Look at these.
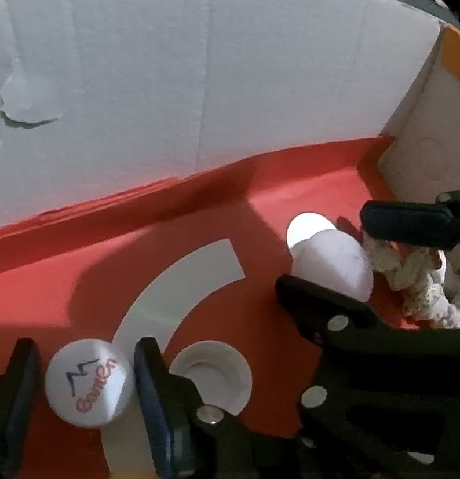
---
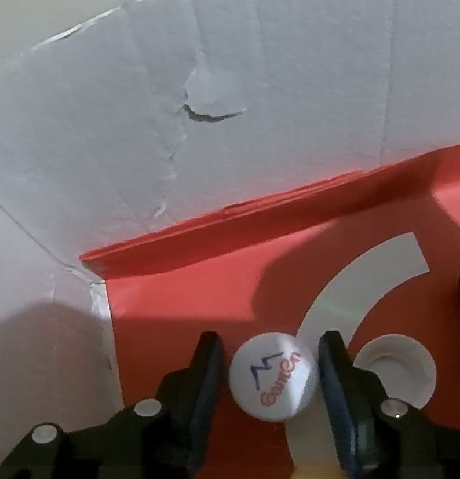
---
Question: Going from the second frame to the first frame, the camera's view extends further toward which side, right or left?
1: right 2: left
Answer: 1

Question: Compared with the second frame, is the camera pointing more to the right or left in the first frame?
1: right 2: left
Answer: 1

